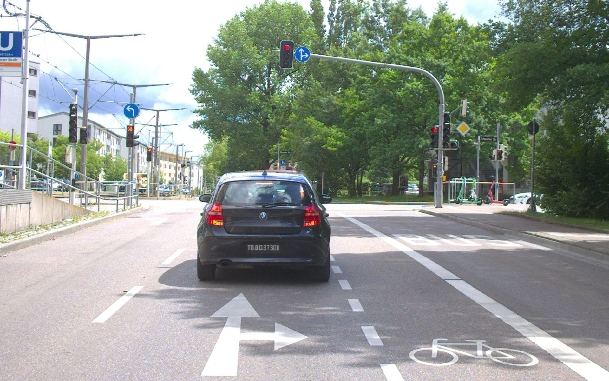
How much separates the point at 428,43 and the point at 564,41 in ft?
146

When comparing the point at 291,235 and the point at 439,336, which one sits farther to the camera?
the point at 291,235

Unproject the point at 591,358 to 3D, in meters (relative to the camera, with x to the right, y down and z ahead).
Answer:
(2.36, 1.39, 8.86)

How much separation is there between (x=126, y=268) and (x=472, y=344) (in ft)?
24.6

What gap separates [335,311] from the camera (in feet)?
37.6

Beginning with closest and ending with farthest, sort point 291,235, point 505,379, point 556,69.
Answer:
point 505,379 < point 291,235 < point 556,69

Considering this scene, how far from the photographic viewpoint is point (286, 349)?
29.8 ft

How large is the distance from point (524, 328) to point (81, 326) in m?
4.23

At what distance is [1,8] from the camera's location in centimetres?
4060

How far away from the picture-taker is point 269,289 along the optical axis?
1337cm

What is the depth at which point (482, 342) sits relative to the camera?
9531 millimetres

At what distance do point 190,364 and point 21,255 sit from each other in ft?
32.1

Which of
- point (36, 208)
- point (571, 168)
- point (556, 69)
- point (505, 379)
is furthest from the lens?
point (571, 168)

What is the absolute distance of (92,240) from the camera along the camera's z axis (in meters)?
21.6

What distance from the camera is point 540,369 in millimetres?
8410

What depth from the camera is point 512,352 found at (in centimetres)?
903

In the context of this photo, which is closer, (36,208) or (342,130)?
(36,208)

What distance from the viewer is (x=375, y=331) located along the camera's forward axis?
33.3 feet

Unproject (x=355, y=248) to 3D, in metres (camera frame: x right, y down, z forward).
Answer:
(0.98, 1.15, 20.19)

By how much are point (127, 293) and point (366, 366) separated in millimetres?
5158

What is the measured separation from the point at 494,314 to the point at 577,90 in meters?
16.0

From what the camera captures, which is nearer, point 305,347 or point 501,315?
point 305,347

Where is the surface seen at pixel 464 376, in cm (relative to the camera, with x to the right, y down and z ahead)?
(120, 140, 808)
